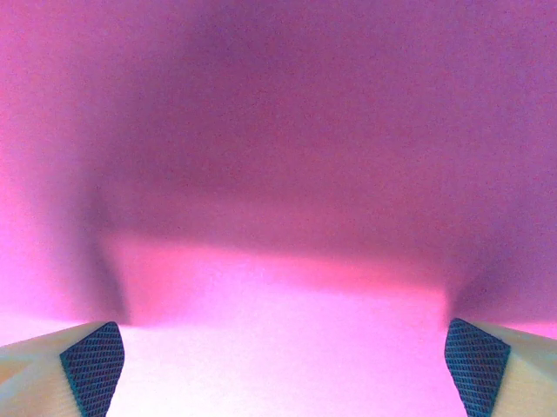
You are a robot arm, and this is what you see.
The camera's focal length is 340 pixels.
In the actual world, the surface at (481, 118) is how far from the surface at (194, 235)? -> About 7.5 centimeters.
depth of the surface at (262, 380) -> About 10.8 centimeters.
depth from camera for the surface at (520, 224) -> About 8.7 centimeters.
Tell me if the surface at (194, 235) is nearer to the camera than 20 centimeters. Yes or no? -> Yes.
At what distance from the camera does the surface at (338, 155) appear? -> About 8.2 centimeters.
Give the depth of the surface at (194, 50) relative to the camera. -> About 7.4 centimeters.
